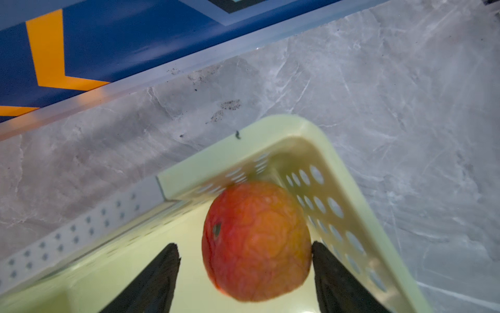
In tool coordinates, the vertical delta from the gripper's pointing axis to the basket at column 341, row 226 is 25 millimeters up.
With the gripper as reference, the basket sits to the right.
